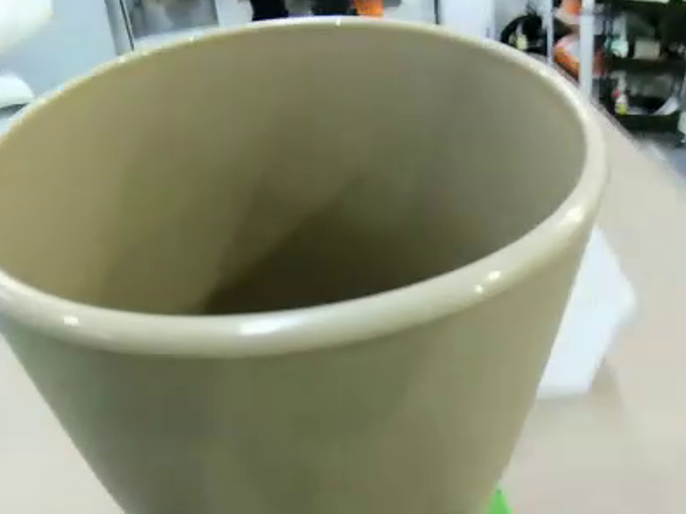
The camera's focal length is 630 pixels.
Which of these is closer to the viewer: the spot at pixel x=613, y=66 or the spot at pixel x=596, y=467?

spot at pixel x=596, y=467

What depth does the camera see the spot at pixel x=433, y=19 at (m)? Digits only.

3.89

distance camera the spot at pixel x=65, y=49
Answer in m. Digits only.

3.73

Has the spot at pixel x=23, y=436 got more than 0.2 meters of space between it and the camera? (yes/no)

yes

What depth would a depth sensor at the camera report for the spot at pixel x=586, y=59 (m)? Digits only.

2.68

